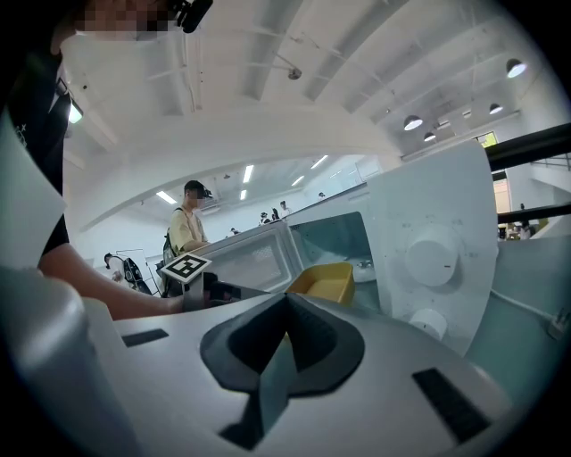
Q1. From this vantage point, how far off is the spot at pixel (362,193)?
A) 2 cm
B) 3 cm
C) 15 cm
D) 7 cm
A1. C

Q2. At what distance from the camera does the spot at pixel (244,151) appear?
A) 114 cm
B) 206 cm
A2. B

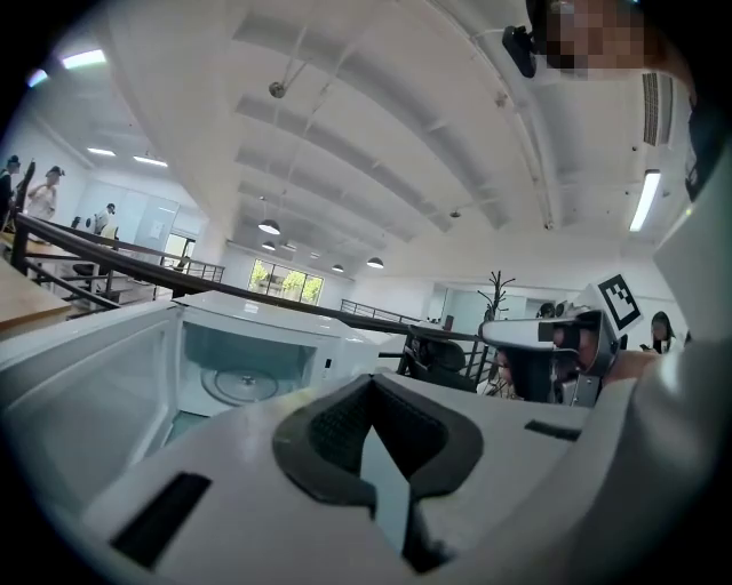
Q3. From this vantage point, how far off is the spot at pixel (520,312)?
A) 379 cm
B) 248 cm
A3. A

Q4. At what distance from the camera does the spot at pixel (301,216) appear?
A) 294 cm
B) 474 cm
A4. B

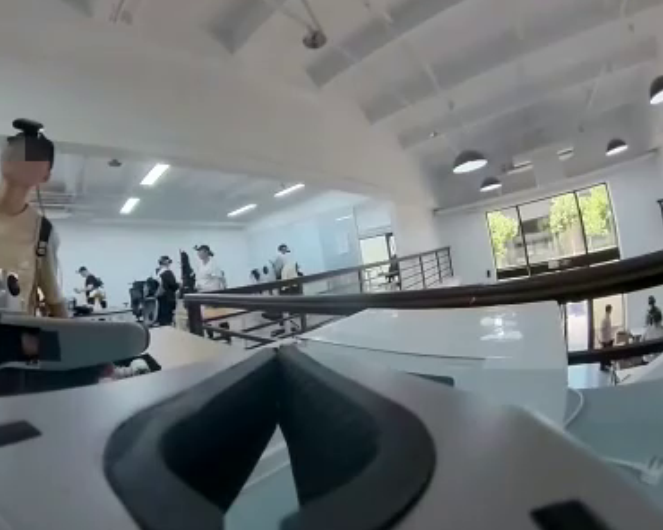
Q5. From this vantage point, how far off is the spot at pixel (393,172)?
A) 485 cm
B) 886 cm
A5. A

Q6. At what distance from the camera does the spot at pixel (289,6) appear?
A) 106 cm
B) 62 cm
C) 182 cm
D) 36 cm
A6. C

